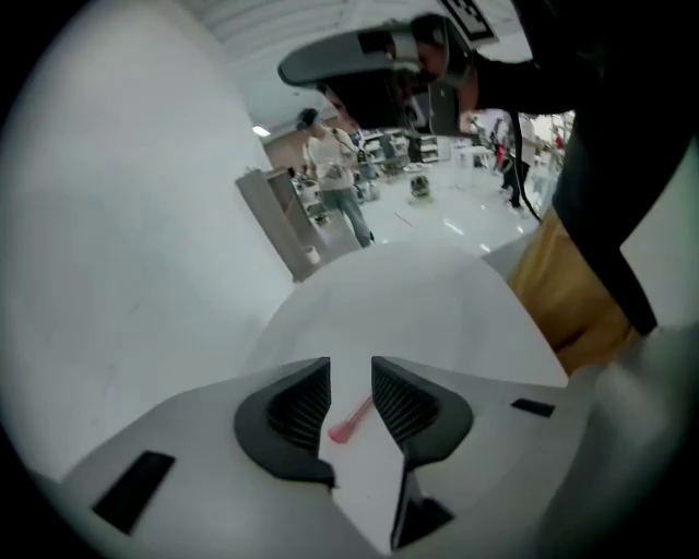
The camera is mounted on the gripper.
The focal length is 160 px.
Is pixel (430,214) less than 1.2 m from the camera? no
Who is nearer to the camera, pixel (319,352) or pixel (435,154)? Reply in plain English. Pixel (319,352) is closer.
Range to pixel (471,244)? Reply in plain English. 1.56 m, roughly.
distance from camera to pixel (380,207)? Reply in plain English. Roughly 2.76 m.
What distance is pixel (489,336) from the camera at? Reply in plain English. Roughly 0.16 m from the viewpoint.
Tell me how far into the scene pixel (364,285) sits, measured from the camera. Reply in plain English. I'd estimate 0.28 m.
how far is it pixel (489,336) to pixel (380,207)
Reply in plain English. Somewhere around 2.95 m.
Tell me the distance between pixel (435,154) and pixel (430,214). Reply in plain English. Roughly 2.72 m.
